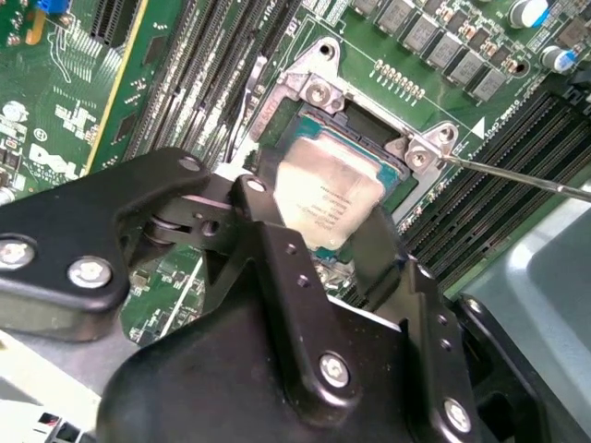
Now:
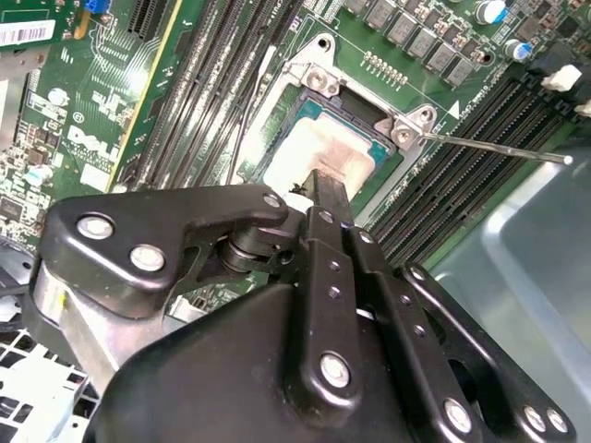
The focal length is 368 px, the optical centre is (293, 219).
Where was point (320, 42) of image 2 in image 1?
[322, 49]
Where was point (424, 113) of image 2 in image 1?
[443, 132]
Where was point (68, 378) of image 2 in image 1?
[40, 420]
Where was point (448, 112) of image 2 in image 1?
[471, 130]
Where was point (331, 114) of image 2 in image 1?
[333, 133]
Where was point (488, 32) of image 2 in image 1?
[523, 38]
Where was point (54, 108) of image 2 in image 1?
[12, 124]
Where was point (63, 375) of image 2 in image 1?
[33, 415]
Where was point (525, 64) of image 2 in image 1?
[568, 75]
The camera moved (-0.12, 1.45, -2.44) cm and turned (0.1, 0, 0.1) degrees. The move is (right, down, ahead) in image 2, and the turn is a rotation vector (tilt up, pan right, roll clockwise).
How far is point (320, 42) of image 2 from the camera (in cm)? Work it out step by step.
Same point in image 1: (322, 49)
Lens distortion: small
Corrected for the turn = (322, 49) rotated by (-0.1, 0, -0.1) degrees = (322, 50)
Disparity in y = 50 - 42 = 8 px, too small to triangulate
Depth ≈ 15.3 cm
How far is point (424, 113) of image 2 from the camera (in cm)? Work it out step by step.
Same point in image 1: (443, 132)
Lens distortion: small
Corrected for the turn = (443, 132) rotated by (-0.1, 0, -0.1) degrees = (443, 132)
Disparity in x = 443 - 424 = 19 px
Pixels from centre = 443 - 293 = 150 px
Depth = (focal length × move right - pixels from centre × move ahead) / disparity = (368 × (-0.12) - 150 × (-2.44)) / 19 = (-44.16 - (-366)) / 19 = 321.84 / 19 = 16.9 cm
